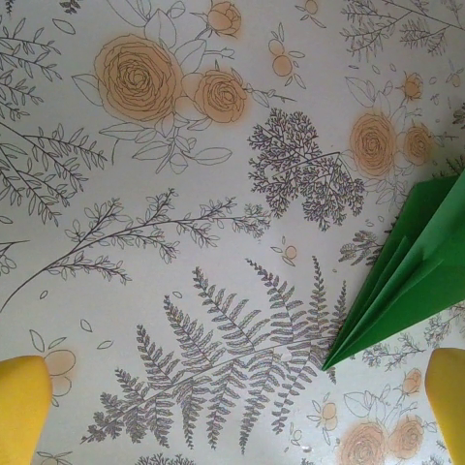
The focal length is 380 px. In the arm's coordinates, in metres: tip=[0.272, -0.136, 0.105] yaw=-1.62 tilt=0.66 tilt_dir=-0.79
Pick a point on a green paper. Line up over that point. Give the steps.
Green paper: at (430, 266)
Going straight down, the gripper lands at: (145, 312)
Offset right in the image ≈ 0.161 m
Offset up in the image ≈ 0.015 m
Image right, in the arm's axes = (cos(yaw), sin(yaw)) = (cos(-1.62), sin(-1.62)) = (-0.049, -0.999)
Image up, in the arm's axes = (-sin(yaw), cos(yaw)) = (0.999, -0.049)
Move = offset right × image right + offset up × image up = 0.161 × (-0.049, -0.999) + 0.015 × (0.999, -0.049) = (0.007, -0.162) m
Goal = tip + move = (0.272, -0.136) + (0.007, -0.162) = (0.279, -0.298) m
Distance to move = √(0.007² + (-0.162)²) = 0.162 m
Already lined up (within 0.02 m)? 0.162 ≥ 0.02, so no
